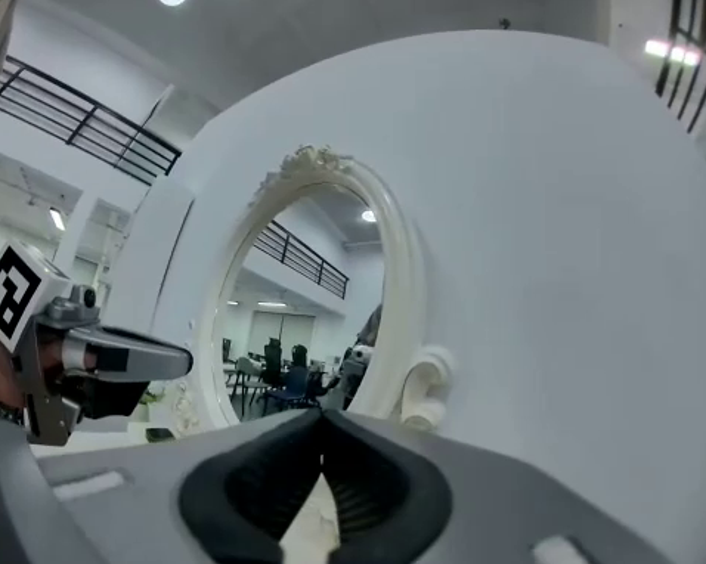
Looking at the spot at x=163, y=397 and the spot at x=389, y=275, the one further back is the spot at x=163, y=397.
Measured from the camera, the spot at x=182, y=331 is 65.6 centimetres away.
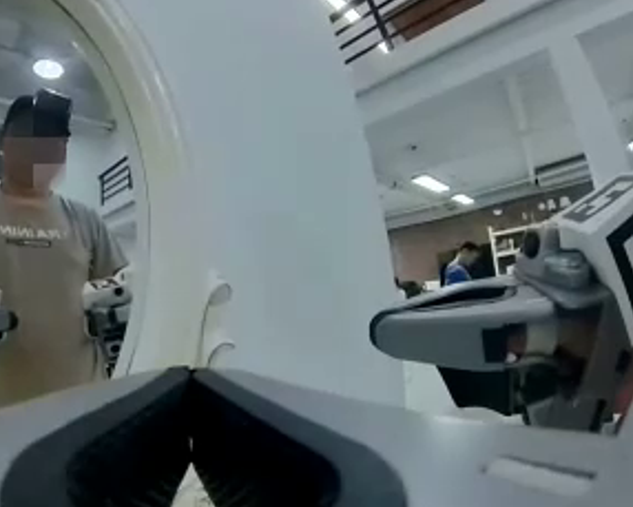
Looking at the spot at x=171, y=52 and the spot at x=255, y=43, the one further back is the spot at x=255, y=43.
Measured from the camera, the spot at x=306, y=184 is 64.9 centimetres away.
